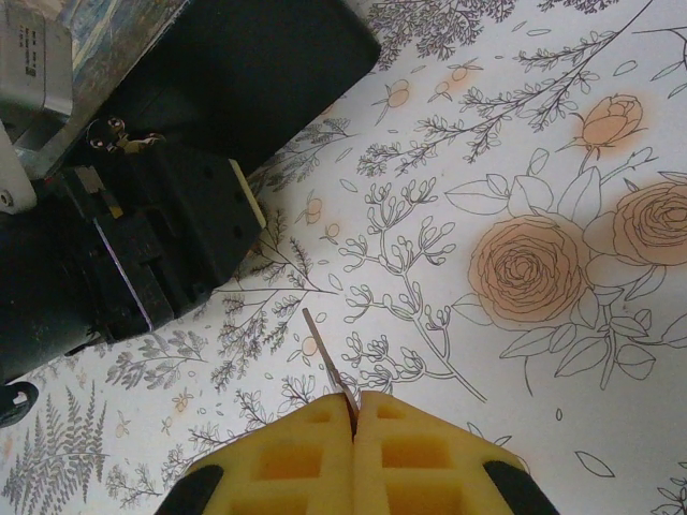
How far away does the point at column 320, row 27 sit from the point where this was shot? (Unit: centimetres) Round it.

19

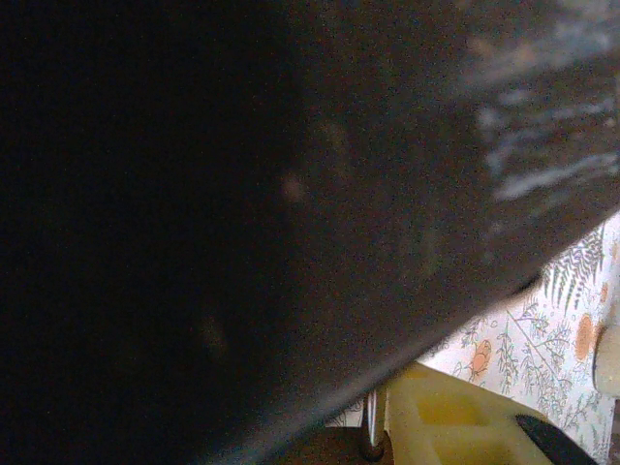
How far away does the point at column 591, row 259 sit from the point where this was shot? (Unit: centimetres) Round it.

31

